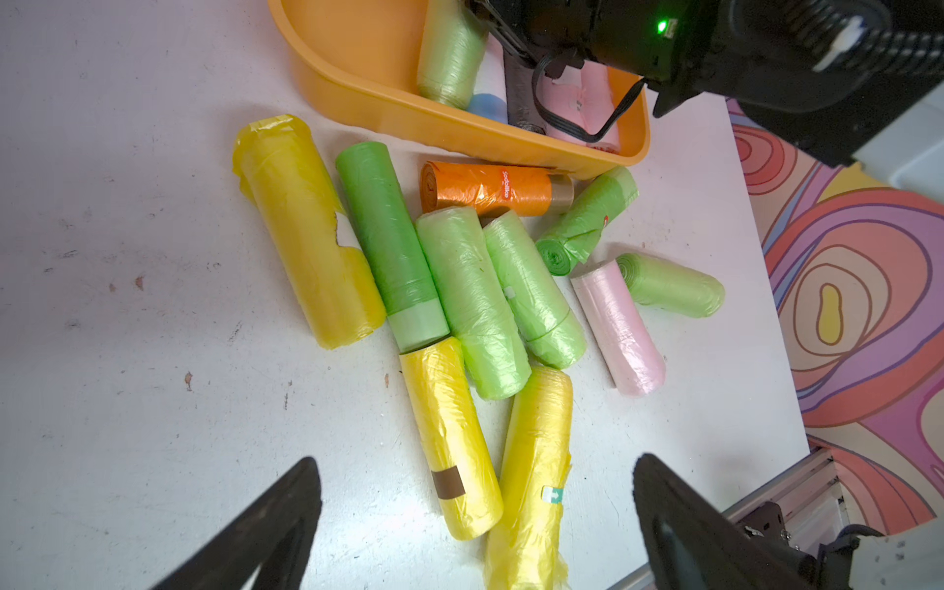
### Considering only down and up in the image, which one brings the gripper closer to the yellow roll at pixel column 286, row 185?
Up

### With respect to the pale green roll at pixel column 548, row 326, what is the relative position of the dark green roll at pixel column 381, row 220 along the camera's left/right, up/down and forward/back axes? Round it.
13 centimeters left, then 8 centimeters up, then 4 centimeters back

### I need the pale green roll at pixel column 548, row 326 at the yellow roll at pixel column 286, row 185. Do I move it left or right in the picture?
Left

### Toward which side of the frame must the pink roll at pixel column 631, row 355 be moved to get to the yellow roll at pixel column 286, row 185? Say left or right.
Left

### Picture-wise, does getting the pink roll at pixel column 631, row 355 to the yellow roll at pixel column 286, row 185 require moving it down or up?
Up

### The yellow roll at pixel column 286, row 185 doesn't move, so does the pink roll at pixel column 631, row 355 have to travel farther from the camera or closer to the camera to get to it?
Closer

